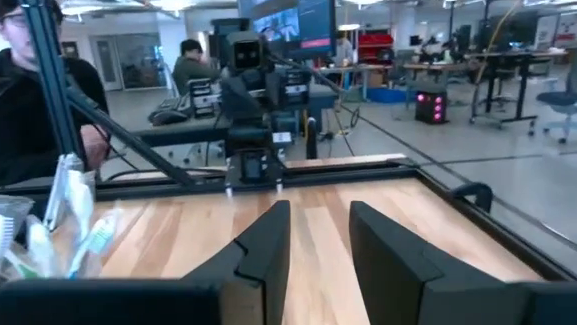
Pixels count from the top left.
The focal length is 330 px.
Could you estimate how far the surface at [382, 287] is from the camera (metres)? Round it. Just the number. 0.08
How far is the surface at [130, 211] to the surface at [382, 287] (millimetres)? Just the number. 654
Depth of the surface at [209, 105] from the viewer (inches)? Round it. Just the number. 18
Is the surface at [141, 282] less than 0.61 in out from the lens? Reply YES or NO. NO
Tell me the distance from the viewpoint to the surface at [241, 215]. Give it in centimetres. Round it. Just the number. 60
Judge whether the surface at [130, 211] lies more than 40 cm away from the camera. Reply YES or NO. YES
